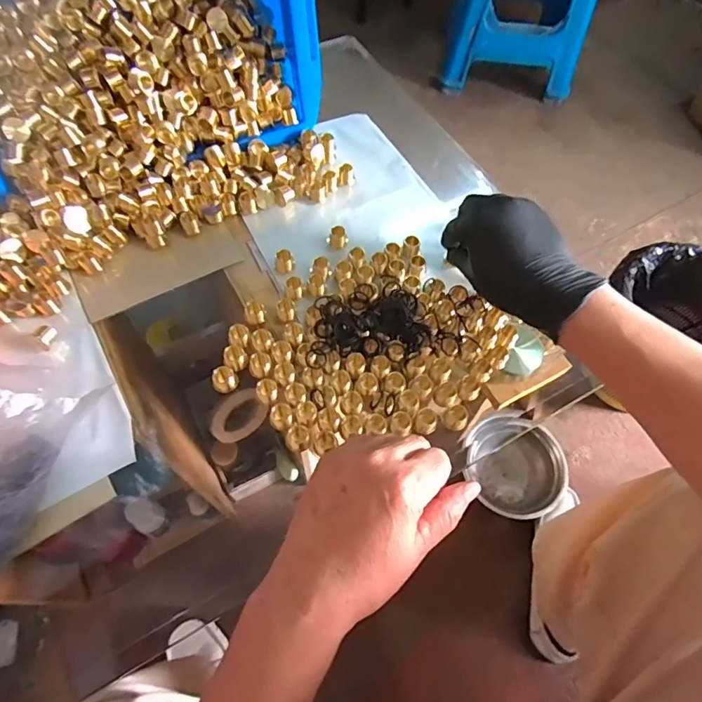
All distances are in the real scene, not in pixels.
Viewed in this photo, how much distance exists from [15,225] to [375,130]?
0.410m

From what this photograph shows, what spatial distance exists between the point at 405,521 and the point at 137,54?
1.651ft

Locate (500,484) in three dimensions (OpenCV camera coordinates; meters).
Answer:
(0.274, 0.245, 0.861)

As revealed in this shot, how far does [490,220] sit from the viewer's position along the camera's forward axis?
1.264 feet

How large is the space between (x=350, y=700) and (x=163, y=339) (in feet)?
2.101

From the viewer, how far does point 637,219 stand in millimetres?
1210

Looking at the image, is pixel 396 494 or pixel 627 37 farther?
pixel 627 37

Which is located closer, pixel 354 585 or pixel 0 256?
pixel 354 585

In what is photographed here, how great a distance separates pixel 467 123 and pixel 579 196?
1.287ft

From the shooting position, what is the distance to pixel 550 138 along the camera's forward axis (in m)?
1.276

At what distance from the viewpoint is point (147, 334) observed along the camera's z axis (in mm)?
816

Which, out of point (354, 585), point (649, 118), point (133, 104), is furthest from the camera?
point (649, 118)

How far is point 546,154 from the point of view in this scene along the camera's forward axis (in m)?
1.244

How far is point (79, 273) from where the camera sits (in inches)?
18.37

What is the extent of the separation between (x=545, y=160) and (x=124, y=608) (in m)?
1.365

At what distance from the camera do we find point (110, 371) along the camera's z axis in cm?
42.4

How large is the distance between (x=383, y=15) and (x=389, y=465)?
70.44 inches

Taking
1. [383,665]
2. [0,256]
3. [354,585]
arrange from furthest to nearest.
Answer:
[383,665] → [0,256] → [354,585]

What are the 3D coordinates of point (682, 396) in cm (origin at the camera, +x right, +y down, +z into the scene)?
(23.5, 3.2, 33.4)

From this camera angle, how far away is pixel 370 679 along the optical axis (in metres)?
0.701

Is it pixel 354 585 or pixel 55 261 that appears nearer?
pixel 354 585

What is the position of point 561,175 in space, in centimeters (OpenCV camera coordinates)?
(54.9, -45.6, 122.5)

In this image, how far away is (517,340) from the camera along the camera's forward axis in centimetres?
45.1
